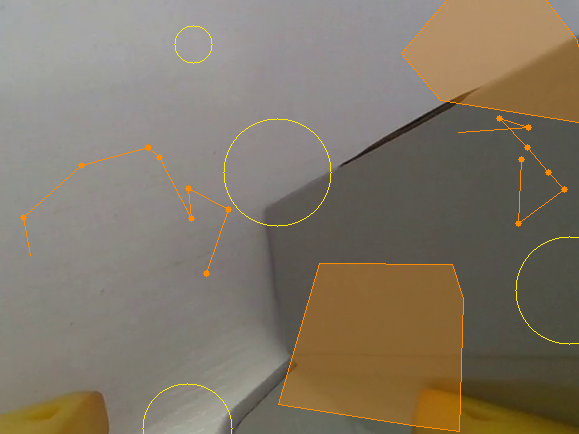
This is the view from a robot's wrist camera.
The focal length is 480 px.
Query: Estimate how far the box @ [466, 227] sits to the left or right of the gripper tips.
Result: The off-center distance of the box @ [466, 227] from the gripper centerline is 3.4 cm right.
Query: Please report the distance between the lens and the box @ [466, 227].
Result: The z-distance from the camera to the box @ [466, 227] is 7.6 cm.
